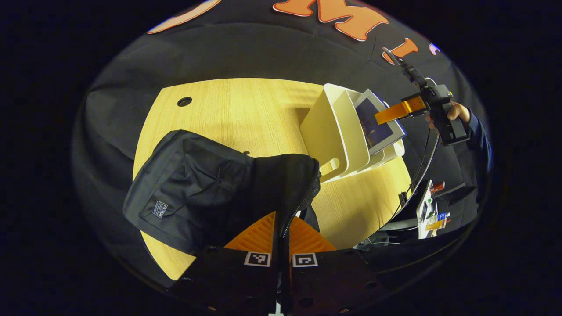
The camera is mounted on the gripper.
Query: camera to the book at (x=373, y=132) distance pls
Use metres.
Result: 0.30
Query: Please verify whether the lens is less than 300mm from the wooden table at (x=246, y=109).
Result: no
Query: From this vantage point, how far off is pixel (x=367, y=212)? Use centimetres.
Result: 39
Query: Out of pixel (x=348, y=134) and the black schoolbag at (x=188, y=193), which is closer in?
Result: black schoolbag at (x=188, y=193)
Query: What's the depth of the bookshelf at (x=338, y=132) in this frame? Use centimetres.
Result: 28
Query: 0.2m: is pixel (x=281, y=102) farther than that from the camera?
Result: yes
